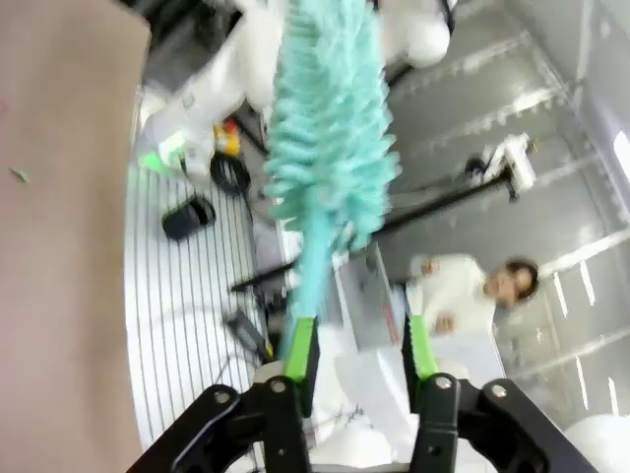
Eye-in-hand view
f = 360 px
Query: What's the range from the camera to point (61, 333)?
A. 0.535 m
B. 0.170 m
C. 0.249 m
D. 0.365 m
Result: D. 0.365 m
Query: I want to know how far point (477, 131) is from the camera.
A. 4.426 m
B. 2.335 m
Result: B. 2.335 m
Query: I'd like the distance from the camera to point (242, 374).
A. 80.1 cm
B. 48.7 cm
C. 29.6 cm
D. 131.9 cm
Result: A. 80.1 cm
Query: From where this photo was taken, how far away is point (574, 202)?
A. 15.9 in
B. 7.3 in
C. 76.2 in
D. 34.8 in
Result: C. 76.2 in
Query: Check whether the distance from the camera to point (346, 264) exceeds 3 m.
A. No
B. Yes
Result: A. No
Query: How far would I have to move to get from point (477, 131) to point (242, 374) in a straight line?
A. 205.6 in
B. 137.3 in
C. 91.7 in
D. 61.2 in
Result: C. 91.7 in
